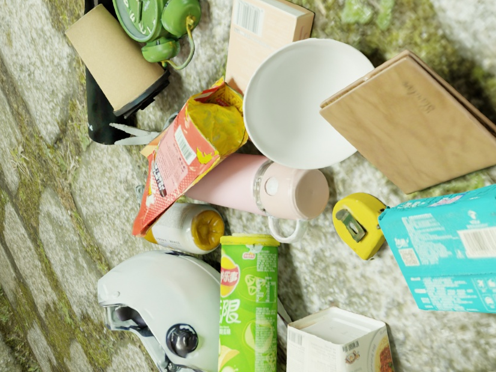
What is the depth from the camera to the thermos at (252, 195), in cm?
62.6
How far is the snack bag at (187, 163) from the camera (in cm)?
64.0
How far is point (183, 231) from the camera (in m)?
0.78
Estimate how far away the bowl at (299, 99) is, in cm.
49.9
